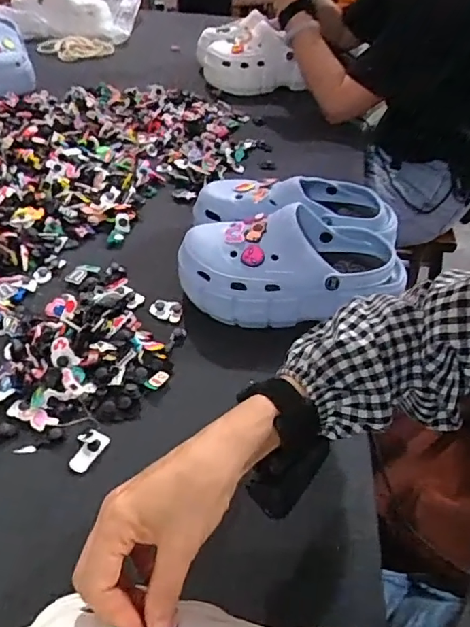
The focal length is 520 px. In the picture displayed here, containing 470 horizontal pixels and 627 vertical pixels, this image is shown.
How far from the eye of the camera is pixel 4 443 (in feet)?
1.596

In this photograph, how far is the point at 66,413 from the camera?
50.8 cm

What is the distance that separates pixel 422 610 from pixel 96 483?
364mm

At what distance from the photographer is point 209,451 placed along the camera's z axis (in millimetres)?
336

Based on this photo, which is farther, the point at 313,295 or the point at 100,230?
the point at 100,230

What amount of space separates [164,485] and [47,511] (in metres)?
0.188

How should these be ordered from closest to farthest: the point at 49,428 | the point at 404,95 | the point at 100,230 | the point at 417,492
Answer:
the point at 49,428 < the point at 100,230 < the point at 417,492 < the point at 404,95

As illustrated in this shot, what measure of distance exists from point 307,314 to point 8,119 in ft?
2.183

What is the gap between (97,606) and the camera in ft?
0.985

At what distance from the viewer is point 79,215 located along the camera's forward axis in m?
0.728

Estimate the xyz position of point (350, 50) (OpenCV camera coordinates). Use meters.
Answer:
(0.283, -0.643, 1.272)

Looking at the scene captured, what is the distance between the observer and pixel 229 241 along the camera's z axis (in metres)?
0.584

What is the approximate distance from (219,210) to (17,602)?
45.6 centimetres

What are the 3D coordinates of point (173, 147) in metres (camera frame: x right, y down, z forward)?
(-0.104, -0.281, 0.888)

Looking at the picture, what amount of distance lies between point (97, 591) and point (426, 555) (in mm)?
604

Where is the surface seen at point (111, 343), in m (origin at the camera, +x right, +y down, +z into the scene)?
(-0.130, 0.032, 0.551)

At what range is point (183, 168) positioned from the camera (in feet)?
2.726

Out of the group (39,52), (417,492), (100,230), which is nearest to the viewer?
(100,230)

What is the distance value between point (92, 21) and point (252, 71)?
20.03 inches

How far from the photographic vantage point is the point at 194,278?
0.590 metres

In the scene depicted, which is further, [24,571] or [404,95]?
[404,95]

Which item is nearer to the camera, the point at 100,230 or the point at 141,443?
the point at 141,443

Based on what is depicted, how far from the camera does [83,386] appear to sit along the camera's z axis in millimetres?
523
